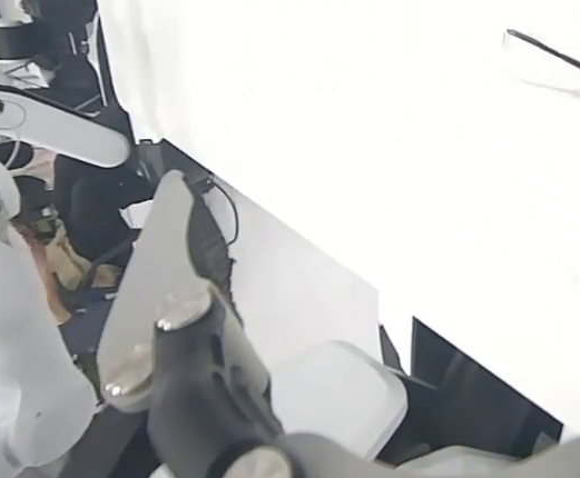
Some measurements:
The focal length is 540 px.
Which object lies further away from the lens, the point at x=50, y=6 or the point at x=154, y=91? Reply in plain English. Farther: the point at x=50, y=6
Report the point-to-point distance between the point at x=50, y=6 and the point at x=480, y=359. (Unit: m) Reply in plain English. Looks like 3.175 meters.
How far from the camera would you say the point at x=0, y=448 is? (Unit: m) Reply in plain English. Its depth is about 0.769 meters.
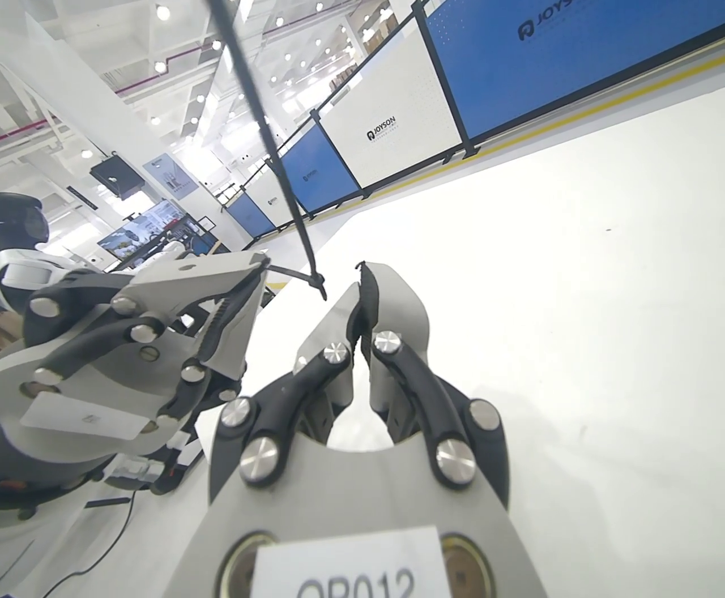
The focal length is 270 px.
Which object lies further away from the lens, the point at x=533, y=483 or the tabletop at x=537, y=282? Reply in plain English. Farther: the tabletop at x=537, y=282
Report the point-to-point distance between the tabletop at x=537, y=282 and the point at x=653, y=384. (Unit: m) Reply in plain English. Looks like 0.105 meters.
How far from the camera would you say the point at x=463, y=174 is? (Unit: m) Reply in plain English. Its depth is about 2.025 meters.
